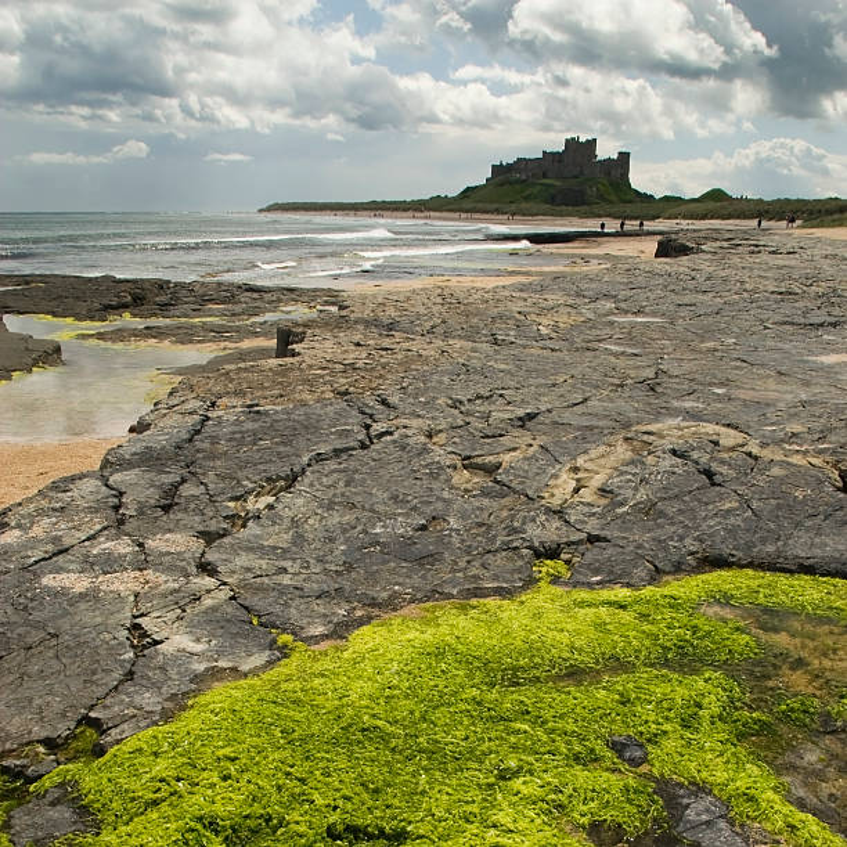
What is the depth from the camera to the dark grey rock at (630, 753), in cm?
299.0
